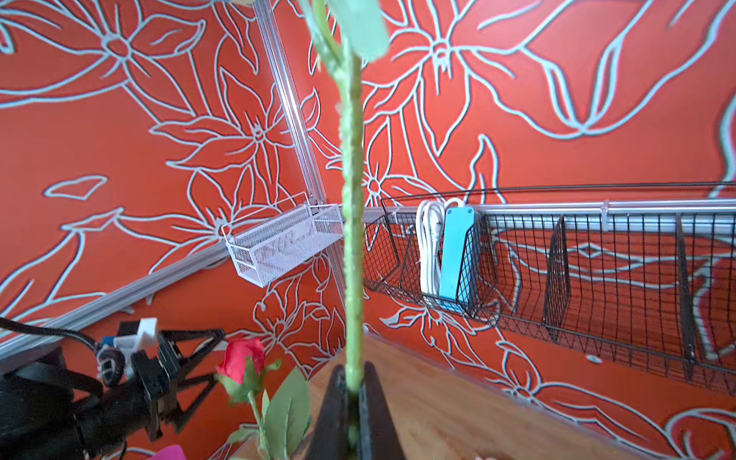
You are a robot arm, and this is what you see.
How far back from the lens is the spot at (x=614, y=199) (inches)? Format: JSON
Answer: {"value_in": 15}
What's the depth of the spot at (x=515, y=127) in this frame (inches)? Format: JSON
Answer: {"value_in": 17}
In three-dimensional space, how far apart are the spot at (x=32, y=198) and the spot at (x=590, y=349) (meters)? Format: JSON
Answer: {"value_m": 0.97}
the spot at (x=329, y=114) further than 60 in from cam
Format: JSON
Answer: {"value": false}
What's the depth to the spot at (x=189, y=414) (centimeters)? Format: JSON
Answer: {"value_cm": 39}
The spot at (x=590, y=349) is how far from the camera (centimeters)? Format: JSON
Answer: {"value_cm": 49}
